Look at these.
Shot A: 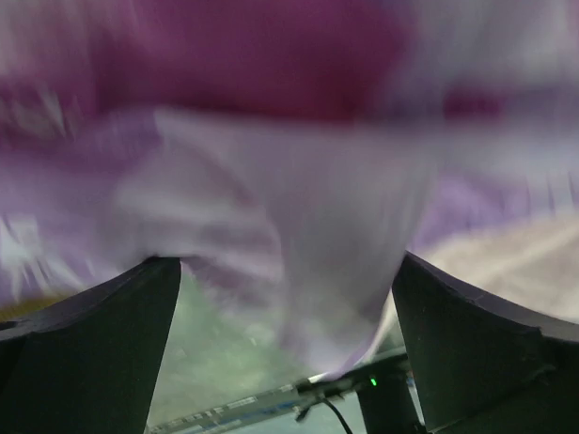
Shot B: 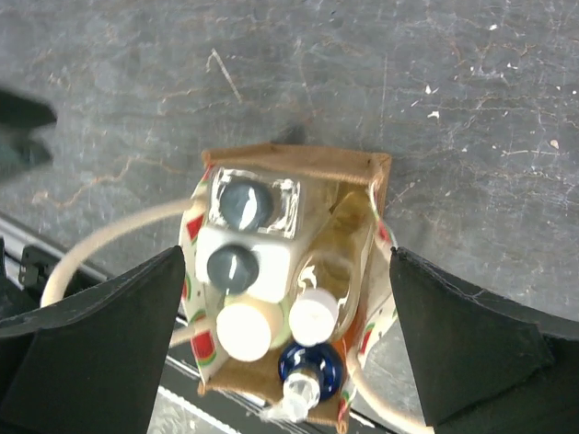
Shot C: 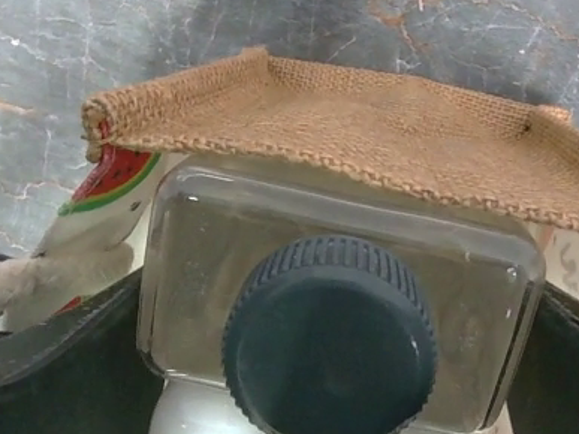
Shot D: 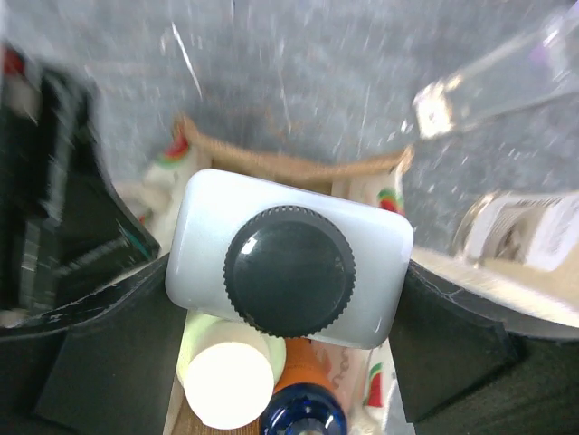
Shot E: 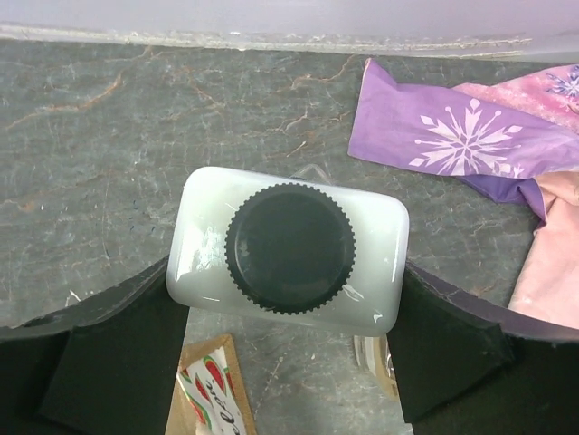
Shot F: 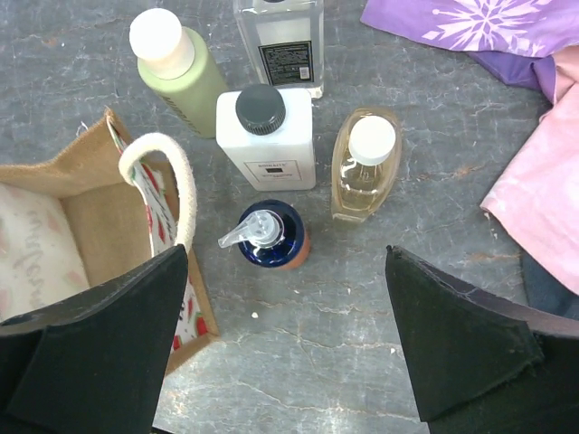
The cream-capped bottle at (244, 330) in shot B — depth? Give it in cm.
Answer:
28 cm
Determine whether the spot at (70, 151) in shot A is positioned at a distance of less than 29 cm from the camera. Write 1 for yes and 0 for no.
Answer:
1
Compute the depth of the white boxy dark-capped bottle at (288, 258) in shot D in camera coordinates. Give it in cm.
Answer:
10 cm
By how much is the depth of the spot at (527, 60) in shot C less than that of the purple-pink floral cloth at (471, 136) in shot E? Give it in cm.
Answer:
19 cm
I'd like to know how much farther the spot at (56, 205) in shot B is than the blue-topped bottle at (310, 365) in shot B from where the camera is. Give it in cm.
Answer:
23 cm
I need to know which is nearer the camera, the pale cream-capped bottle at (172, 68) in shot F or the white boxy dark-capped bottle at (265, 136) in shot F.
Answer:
The white boxy dark-capped bottle
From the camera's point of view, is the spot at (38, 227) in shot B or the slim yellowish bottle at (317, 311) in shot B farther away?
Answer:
The spot at (38, 227) in shot B
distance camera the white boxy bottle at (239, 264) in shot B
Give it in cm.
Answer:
24 cm
